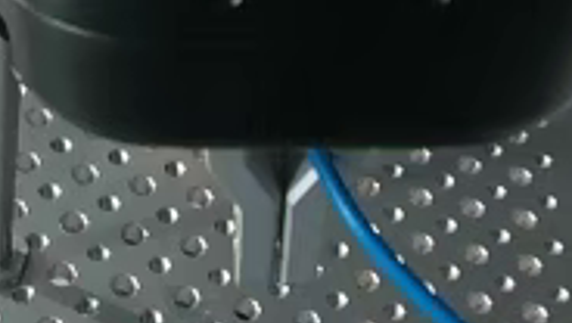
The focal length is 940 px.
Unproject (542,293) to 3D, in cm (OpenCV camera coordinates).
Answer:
(8.9, 4.6, 33.7)

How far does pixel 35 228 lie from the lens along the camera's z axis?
0.30 meters

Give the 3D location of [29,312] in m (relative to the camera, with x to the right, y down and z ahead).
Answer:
(-0.078, 0.046, 0.280)

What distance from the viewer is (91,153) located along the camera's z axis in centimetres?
32.0

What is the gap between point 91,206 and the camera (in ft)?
1.01

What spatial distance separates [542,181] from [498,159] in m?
0.02

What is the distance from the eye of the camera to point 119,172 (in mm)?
319

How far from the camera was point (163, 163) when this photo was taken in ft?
1.07

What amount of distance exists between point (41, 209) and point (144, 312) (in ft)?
0.16

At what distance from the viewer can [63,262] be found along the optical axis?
29.3 cm

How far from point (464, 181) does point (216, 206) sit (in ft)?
0.32

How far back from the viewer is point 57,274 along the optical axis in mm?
295

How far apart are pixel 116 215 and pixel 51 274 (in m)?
0.03

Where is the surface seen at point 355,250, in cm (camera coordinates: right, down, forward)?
(2.4, 3.0, 32.5)

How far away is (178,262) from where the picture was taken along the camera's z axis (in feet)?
1.00

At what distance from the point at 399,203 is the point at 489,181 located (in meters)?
0.04

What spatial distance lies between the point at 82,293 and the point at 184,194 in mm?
53

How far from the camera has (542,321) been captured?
12.99 inches
